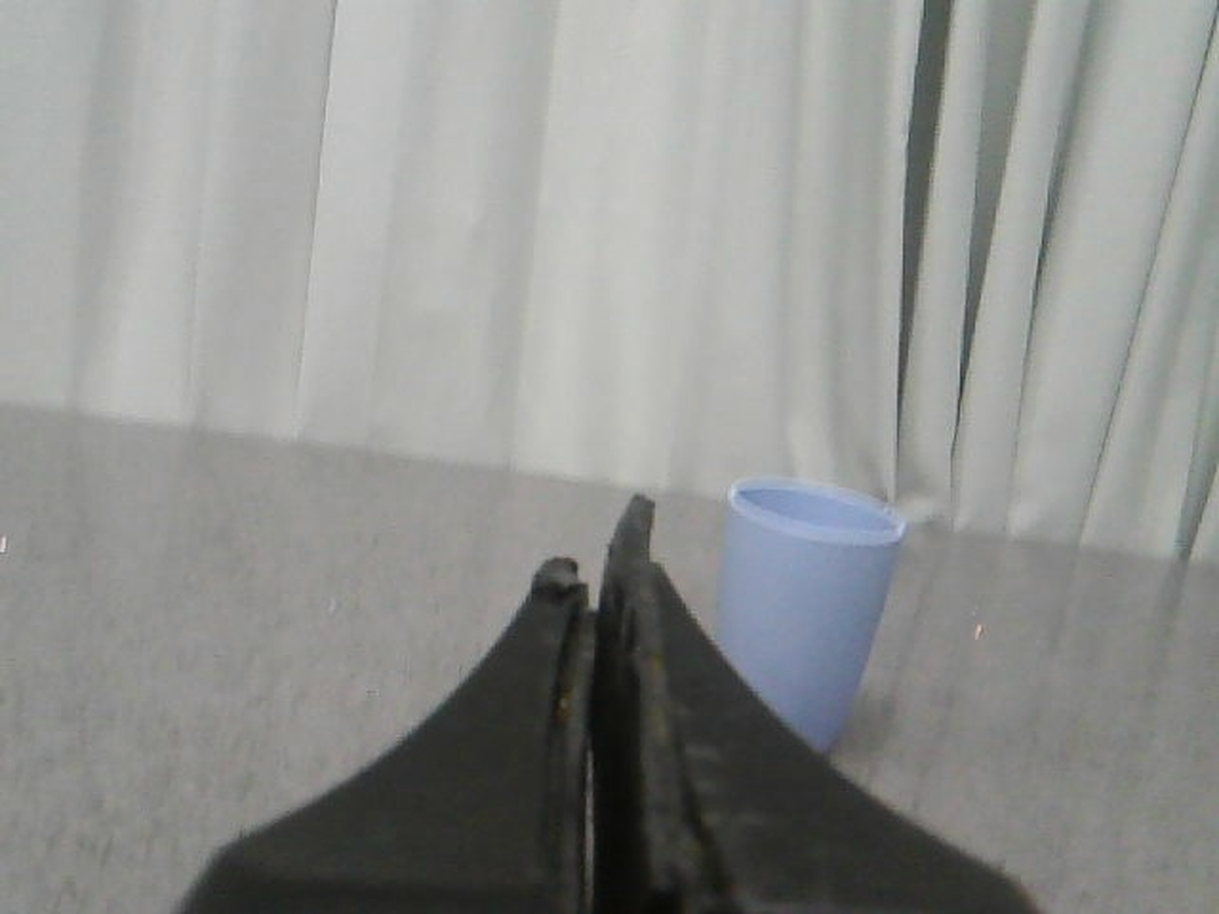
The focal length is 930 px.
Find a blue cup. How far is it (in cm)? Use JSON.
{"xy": [810, 551], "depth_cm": 38.4}
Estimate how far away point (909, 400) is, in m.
0.813
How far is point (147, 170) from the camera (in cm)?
74.0
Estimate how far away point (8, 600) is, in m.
0.450
